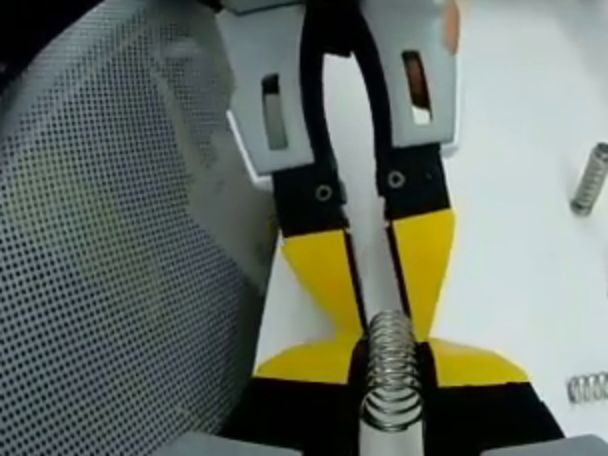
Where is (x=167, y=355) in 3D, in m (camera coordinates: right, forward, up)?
(-0.081, 0.232, -0.075)

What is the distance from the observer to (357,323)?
0.459 ft

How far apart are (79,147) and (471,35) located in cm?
40.2

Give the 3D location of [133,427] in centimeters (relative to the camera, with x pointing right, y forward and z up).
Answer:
(-9.3, 19.4, -10.6)

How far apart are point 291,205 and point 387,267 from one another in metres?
0.134

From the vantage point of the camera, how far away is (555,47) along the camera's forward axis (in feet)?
1.207

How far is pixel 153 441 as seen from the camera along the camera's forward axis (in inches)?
7.90

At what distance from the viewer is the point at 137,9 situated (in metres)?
0.239

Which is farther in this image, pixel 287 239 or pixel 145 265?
pixel 145 265

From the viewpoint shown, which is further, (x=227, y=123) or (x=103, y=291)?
(x=227, y=123)

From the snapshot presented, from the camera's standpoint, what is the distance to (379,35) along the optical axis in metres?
0.133

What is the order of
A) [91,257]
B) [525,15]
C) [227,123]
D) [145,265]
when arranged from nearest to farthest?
[91,257]
[145,265]
[227,123]
[525,15]

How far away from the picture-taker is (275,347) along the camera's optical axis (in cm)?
24.1

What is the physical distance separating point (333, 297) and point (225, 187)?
18.0 centimetres

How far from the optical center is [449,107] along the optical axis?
131mm

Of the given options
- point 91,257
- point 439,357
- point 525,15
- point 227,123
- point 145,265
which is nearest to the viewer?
point 439,357

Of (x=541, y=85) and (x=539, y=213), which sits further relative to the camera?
(x=541, y=85)

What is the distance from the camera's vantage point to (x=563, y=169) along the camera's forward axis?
27.0 cm

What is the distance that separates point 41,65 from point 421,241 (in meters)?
0.216

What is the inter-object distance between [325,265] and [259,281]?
172 mm

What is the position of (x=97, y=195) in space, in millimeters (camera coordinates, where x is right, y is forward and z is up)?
(-116, 216, 14)

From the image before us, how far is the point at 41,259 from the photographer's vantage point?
182mm

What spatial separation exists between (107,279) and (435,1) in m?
0.206
